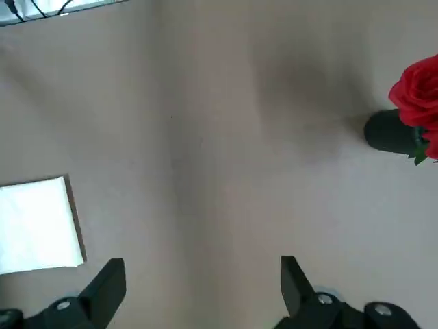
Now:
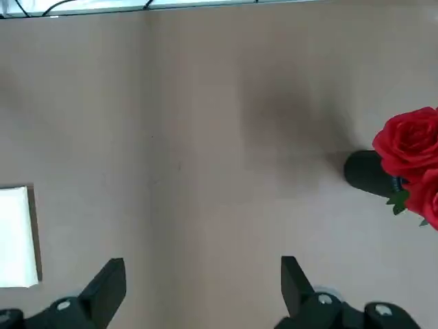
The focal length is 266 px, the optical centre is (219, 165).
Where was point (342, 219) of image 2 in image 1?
[366, 183]
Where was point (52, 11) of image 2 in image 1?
[66, 9]
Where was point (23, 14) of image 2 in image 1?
[40, 15]
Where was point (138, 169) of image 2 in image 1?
[162, 151]
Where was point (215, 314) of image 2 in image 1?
[247, 282]
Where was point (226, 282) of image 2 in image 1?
[255, 251]
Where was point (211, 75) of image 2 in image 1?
[223, 52]
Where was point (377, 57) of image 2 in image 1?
[394, 11]
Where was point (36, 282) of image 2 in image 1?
[82, 262]
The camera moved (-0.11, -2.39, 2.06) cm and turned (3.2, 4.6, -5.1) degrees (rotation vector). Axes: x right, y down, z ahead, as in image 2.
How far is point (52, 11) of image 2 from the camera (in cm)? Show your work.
Match in image 1: (66, 9)
Lens distortion: small
With the camera's turn undone = (66, 9) rotated by (-3.2, -4.6, 5.1) degrees = (56, 7)
Parallax in x = 56 - 52 = 4 px, too small to triangulate
Depth by eye ~ 63.7 cm
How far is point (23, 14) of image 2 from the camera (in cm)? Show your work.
Match in image 1: (40, 15)
Lens distortion: small
With the camera's turn undone = (40, 15) rotated by (-3.2, -4.6, 5.1) degrees = (28, 10)
Parallax in x = 28 - 23 = 5 px, too small to triangulate
Depth by eye ~ 63.9 cm
